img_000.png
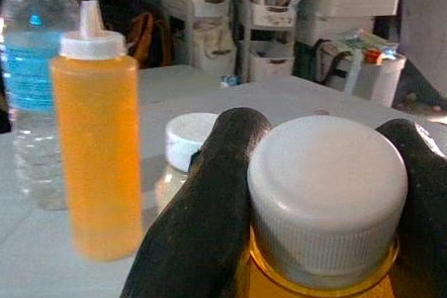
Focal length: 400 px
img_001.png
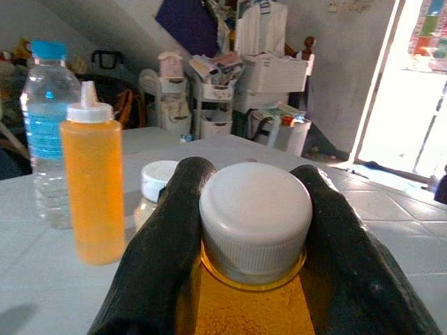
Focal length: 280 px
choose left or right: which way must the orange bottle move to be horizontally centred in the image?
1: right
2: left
1
